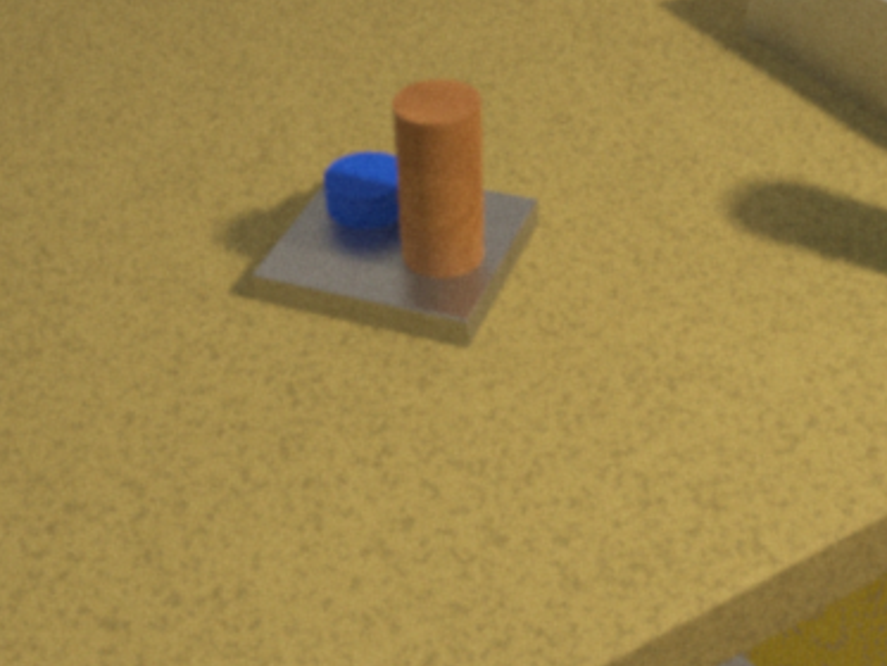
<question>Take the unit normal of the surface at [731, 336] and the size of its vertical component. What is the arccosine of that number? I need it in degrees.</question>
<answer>About 0°</answer>
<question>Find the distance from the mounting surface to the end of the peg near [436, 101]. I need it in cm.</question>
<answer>About 5 centimeters</answer>
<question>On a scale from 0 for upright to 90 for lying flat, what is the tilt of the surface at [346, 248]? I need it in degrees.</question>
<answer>About 90°</answer>
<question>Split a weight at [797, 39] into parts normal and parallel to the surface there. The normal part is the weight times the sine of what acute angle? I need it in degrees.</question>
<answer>About 0°</answer>
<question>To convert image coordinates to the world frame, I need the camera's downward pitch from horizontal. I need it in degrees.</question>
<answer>About 40°</answer>
